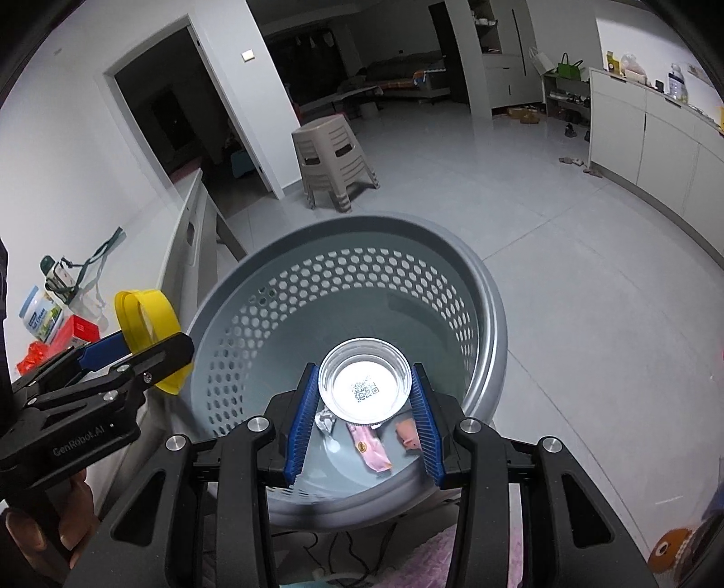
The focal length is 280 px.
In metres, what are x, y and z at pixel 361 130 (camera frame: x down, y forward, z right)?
(-2.235, 2.982, -0.029)

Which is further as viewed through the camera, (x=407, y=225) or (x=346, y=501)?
(x=407, y=225)

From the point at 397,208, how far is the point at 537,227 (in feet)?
2.632

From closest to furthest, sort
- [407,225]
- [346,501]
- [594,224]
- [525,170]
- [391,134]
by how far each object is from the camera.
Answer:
[346,501] → [407,225] → [594,224] → [525,170] → [391,134]

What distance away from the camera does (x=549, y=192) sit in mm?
1313

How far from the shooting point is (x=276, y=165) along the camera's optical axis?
1996 millimetres

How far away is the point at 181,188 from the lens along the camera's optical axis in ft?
2.217

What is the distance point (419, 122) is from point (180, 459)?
3.502 metres

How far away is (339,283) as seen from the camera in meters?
0.311

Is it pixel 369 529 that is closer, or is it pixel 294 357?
pixel 294 357

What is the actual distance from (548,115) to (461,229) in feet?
9.409

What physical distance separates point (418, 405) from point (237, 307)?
0.228 meters

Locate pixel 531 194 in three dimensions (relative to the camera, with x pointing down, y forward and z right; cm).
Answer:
(-67.9, 133.5, 99.4)

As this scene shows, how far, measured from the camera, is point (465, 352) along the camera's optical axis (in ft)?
0.691

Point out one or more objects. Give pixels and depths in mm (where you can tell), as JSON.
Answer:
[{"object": "beige plastic stool", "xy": [335, 163], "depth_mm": 1468}, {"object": "crumpled silver scrap", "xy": [326, 420]}, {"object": "small plastic cup", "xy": [364, 385], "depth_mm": 123}]

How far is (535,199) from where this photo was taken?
4.263 ft

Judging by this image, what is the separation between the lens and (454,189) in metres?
1.541

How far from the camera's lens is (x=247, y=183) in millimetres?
2841
